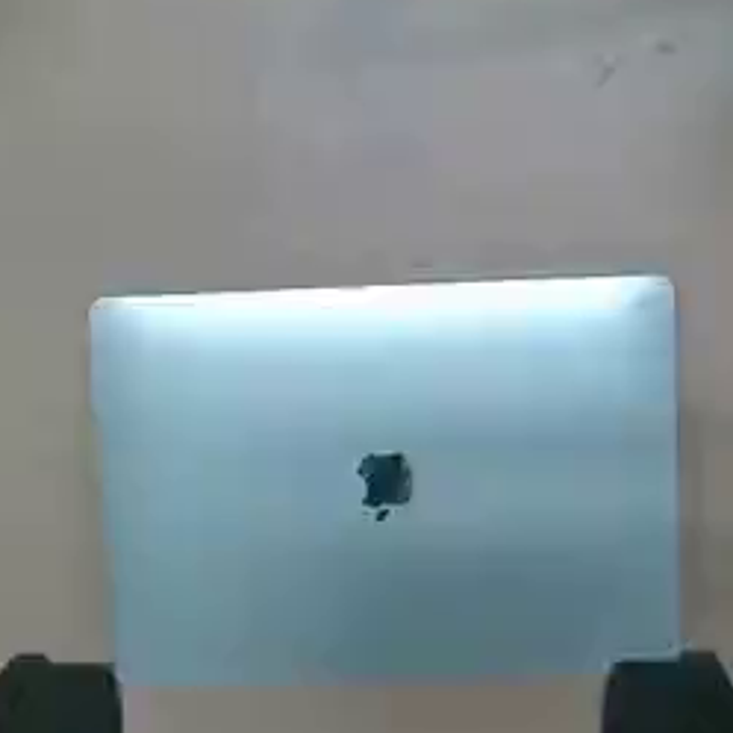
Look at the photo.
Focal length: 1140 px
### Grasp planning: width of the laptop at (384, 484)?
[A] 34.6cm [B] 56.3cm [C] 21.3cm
C

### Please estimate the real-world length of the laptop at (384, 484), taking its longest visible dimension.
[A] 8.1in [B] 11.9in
B

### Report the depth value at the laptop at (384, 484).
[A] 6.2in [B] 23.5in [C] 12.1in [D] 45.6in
B

